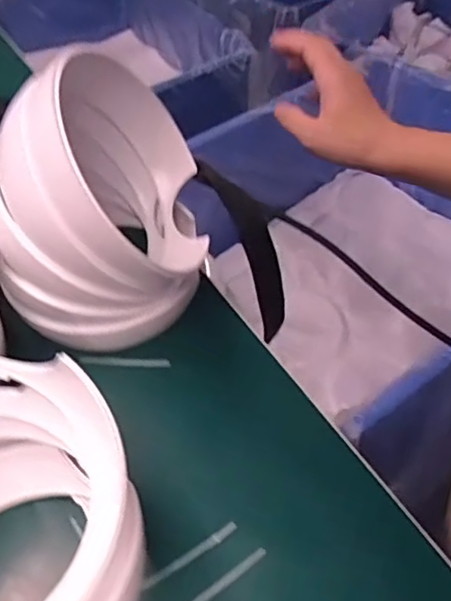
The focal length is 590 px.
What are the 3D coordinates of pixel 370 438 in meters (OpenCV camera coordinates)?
(0.116, 0.112, 0.473)

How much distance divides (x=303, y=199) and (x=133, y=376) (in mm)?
603

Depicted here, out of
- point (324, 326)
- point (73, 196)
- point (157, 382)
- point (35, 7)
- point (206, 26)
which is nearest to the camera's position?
point (73, 196)

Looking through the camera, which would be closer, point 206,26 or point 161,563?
point 161,563

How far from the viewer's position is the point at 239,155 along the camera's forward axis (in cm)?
78.0

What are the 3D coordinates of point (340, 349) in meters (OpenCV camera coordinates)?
(0.148, 0.065, 0.765)

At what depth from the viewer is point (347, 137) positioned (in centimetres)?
44.0

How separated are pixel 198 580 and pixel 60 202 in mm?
172

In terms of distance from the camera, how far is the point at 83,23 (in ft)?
3.59

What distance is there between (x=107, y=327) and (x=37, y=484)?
0.09 m

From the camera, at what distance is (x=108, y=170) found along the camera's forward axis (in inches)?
14.06

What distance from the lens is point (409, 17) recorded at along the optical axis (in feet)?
5.66

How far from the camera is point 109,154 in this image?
35.1 cm

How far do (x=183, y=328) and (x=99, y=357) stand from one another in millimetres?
49

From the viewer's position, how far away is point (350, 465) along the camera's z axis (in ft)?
0.92

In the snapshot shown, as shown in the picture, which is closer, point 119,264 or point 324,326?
point 119,264

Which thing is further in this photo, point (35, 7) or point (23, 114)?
point (35, 7)

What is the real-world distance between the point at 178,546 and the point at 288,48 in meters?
0.38

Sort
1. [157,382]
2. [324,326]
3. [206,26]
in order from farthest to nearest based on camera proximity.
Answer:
1. [206,26]
2. [324,326]
3. [157,382]

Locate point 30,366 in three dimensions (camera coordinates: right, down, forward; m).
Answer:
(-0.076, 0.026, 0.227)

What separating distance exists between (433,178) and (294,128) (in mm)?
107

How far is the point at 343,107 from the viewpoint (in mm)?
445

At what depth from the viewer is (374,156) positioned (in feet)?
1.43
